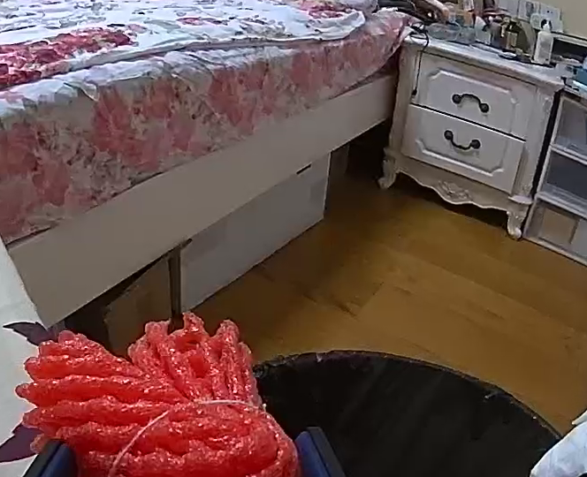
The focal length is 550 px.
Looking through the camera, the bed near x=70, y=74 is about 71.4 cm away.
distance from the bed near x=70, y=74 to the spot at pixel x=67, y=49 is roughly 8.0 cm
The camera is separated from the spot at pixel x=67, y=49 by 76.1 cm.
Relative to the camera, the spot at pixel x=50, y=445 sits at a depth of 9.5 cm.
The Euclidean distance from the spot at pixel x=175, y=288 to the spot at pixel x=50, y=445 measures 107.5 cm.
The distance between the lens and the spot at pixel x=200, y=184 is 101.7 cm.
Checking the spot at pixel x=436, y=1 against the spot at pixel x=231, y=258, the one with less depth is the spot at pixel x=231, y=258.
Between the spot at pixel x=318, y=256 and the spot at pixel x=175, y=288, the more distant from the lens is the spot at pixel x=318, y=256.
